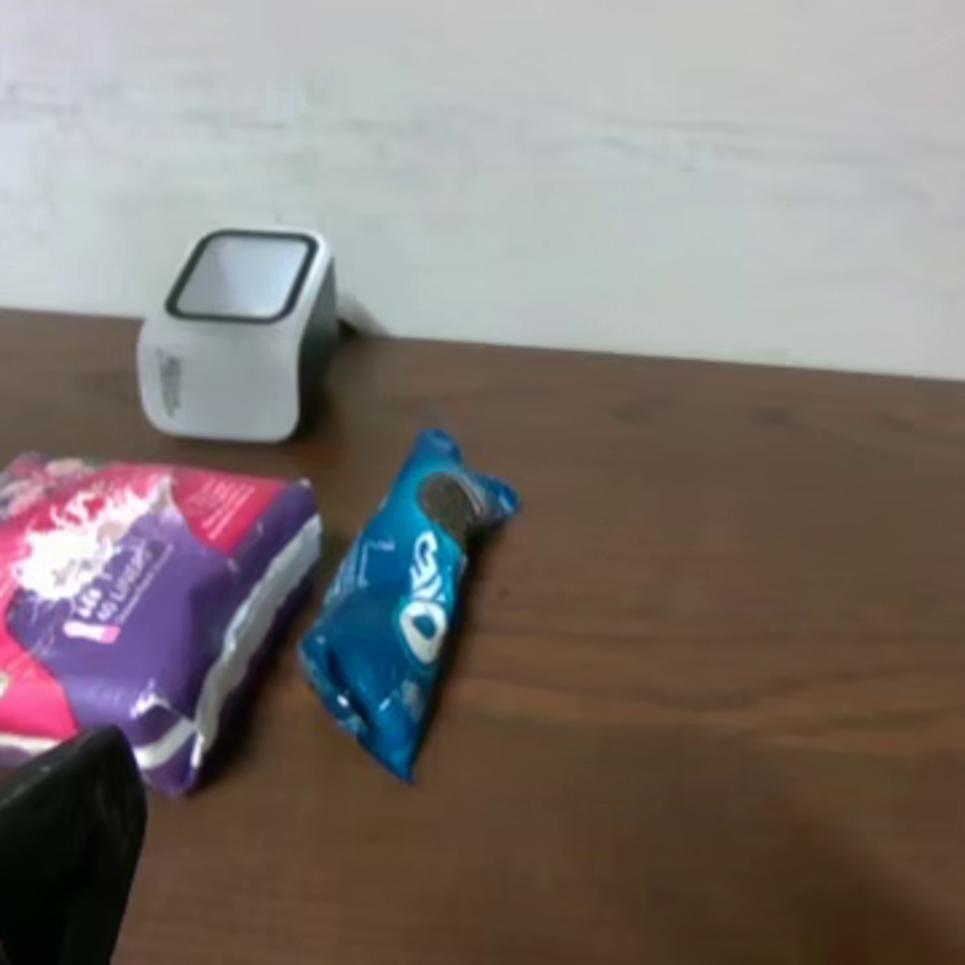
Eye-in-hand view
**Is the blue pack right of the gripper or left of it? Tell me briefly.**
Left, I think.

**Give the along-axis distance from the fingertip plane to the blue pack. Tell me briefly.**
Around 17.4 centimeters forward.

